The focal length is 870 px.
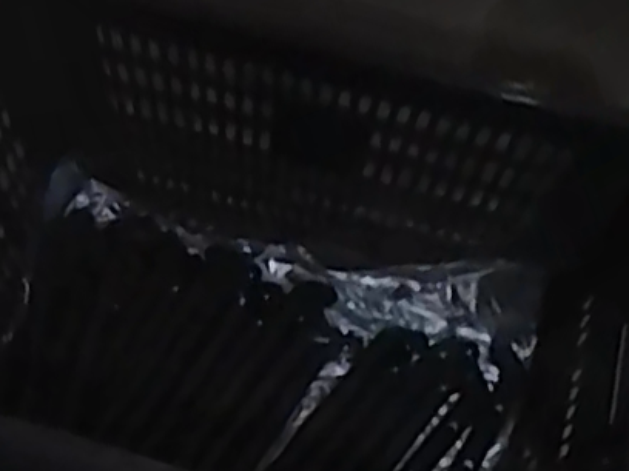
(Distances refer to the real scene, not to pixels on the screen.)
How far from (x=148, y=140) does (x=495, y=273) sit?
1.206ft

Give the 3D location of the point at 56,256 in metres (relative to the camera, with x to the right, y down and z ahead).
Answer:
(-0.248, 0.021, 0.820)

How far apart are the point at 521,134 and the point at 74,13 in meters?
0.365

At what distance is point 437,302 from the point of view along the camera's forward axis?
86.1 cm

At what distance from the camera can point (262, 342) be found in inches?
31.68

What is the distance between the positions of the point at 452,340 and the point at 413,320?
43 mm

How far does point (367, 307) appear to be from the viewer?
2.850ft

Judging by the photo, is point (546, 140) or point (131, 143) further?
point (131, 143)

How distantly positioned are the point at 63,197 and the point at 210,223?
15.3 centimetres

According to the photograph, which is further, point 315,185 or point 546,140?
point 315,185

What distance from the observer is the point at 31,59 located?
770 millimetres

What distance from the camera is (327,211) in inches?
34.32

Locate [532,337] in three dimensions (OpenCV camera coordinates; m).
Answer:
(0.211, 0.101, 0.849)

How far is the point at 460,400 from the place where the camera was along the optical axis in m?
0.831

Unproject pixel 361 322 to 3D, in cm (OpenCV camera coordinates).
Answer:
(4.7, 8.9, 87.6)

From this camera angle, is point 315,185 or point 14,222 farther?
point 315,185

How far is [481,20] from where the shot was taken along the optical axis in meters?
1.510

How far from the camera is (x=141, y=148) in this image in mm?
890

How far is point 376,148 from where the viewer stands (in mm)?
748

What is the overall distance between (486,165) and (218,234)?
0.319 m

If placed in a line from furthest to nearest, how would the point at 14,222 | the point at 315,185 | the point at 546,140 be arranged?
the point at 315,185 > the point at 14,222 > the point at 546,140

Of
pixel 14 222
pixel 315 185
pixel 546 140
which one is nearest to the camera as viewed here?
pixel 546 140

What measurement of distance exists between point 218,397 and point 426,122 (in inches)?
11.89
